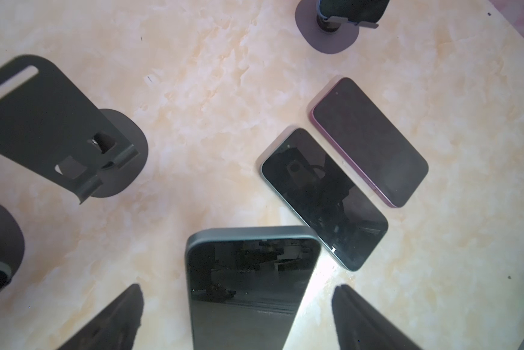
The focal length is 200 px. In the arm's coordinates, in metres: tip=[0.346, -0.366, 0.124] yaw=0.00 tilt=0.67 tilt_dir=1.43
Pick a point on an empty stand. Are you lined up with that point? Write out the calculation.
Empty stand: at (35, 125)
Spot straight below the gripper: (232, 287)
Error right in the image ≈ -0.120 m
Error up in the image ≈ 0.087 m
Image right, in the arm's axes = (cos(yaw), sin(yaw)) = (cos(0.00), sin(0.00)) = (1.000, 0.000)
Image up, in the arm's axes = (-sin(yaw), cos(yaw)) = (0.000, 1.000)
Move = error right * image right + error up * image up = -0.120 * (1.000, 0.000) + 0.087 * (0.000, 1.000) = (-0.120, 0.087) m
New position = tip + move = (0.346, -0.366) + (-0.120, 0.087) = (0.226, -0.279) m
Distance to move = sqrt((-0.120)^2 + 0.087^2) = 0.148 m
Lined up (within 0.02 m)? 0.148 >= 0.02, so no
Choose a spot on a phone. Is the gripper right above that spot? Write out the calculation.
Phone: at (247, 288)
Spot straight below the gripper: (232, 287)
Error right in the image ≈ 0.009 m
Error up in the image ≈ -0.002 m
Image right, in the arm's axes = (cos(yaw), sin(yaw)) = (cos(0.00), sin(0.00)) = (1.000, 0.000)
Image up, in the arm's axes = (-sin(yaw), cos(yaw)) = (0.000, 1.000)
Move = error right * image right + error up * image up = 0.009 * (1.000, 0.000) + (-0.002) * (0.000, 1.000) = (0.009, -0.002) m
New position = tip + move = (0.346, -0.366) + (0.009, -0.002) = (0.355, -0.368) m
Distance to move = sqrt(0.009^2 + (-0.002)^2) = 0.009 m
Lined up (within 0.02 m)? 0.009 < 0.02, so yes
